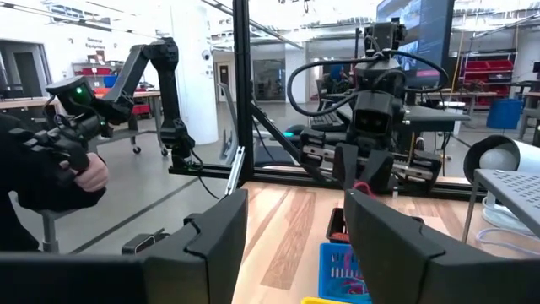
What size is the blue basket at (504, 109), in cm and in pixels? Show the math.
Physical span ≈ 52.8 cm
Opposite edges: (502, 128), (505, 99)
Apparent span = √((505 − 502)² + (128 − 99)²) = 29 px
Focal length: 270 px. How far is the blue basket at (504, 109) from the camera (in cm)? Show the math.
Depth = focal length × physical span / apparent span = 270 × 52.8 / 29 = 491.6 cm
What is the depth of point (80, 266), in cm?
3.5
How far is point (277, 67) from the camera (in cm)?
504.4
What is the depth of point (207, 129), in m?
4.201
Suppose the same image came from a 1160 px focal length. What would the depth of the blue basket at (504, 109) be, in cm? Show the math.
Depth = focal length × physical span / apparent span = 1160 × 52.8 / 29 = 2112.0 cm
